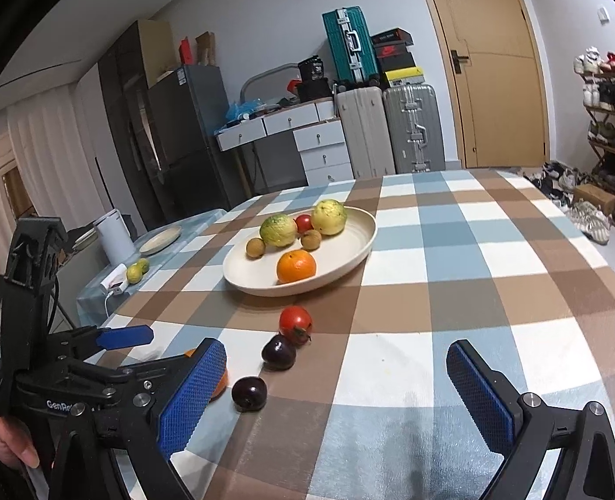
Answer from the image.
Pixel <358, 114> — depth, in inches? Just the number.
63.0

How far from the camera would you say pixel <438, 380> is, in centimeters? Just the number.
14.5

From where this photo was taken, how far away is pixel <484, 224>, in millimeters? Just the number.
293

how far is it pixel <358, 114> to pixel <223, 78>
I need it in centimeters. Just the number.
145.4

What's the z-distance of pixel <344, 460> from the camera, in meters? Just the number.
0.117

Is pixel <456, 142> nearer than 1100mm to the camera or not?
No

